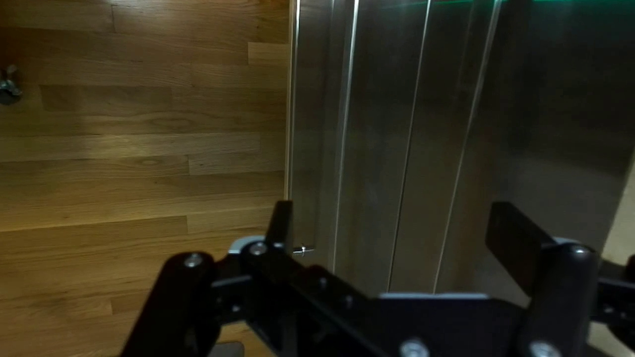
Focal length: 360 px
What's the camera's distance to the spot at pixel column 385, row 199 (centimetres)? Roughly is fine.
39 centimetres
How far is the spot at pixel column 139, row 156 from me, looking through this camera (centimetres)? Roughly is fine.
90 centimetres
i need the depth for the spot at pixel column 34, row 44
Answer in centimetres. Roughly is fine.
76 centimetres
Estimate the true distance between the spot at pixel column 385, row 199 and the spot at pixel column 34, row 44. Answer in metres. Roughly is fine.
0.82 metres
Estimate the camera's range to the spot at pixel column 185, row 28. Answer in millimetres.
841 millimetres
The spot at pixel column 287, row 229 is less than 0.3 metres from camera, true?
yes
